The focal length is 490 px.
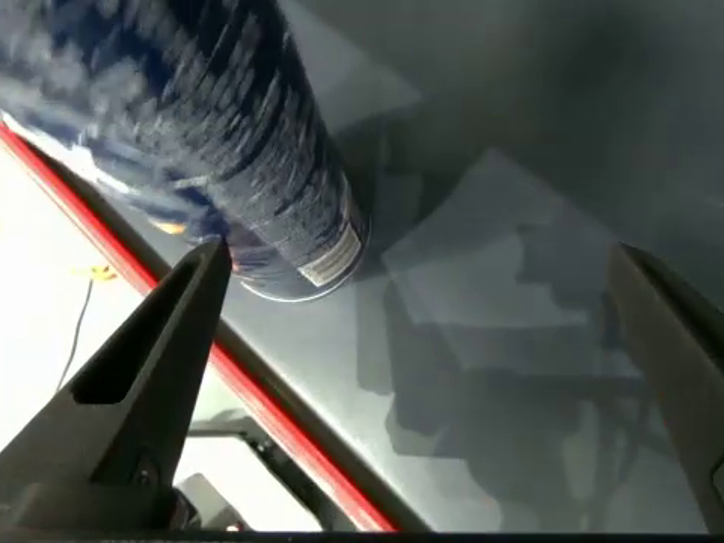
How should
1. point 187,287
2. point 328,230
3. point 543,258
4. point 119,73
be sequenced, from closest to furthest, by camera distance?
point 119,73
point 187,287
point 328,230
point 543,258

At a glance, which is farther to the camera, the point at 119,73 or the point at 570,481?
the point at 570,481

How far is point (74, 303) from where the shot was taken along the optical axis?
1244 mm

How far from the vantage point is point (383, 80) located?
0.815 ft

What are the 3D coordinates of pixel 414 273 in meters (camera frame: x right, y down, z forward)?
(0.024, 0.001, 0.226)

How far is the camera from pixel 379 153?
0.242m

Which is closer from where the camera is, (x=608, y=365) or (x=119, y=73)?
(x=119, y=73)

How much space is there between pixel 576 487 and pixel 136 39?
0.708ft

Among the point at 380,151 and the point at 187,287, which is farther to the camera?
the point at 380,151

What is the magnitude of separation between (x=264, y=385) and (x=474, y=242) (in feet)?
0.382

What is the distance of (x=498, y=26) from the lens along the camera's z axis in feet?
0.810

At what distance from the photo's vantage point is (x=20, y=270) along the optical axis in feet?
4.231

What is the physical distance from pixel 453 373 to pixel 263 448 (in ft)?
2.704

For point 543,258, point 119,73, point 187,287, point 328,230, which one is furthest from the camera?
point 543,258

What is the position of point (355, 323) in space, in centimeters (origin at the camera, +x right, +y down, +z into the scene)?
(-0.3, 2.3, 22.3)

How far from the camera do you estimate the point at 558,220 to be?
22.3 cm

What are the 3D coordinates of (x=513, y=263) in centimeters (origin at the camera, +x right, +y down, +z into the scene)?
(6.9, -0.4, 22.2)

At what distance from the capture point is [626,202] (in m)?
0.221

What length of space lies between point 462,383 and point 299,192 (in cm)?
11.9

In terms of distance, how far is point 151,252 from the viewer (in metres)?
0.242

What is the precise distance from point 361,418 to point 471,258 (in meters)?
0.087

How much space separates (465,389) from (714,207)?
0.142m

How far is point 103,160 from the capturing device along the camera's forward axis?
0.099 meters
